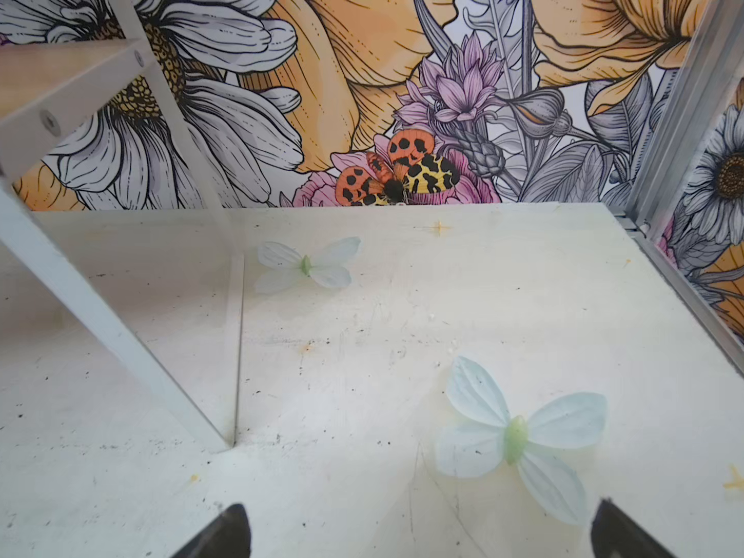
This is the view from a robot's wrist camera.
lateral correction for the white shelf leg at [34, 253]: left
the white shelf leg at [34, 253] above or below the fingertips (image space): above
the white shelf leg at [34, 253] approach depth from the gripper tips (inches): 2
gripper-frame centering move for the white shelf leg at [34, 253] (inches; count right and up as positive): [-5, 2]
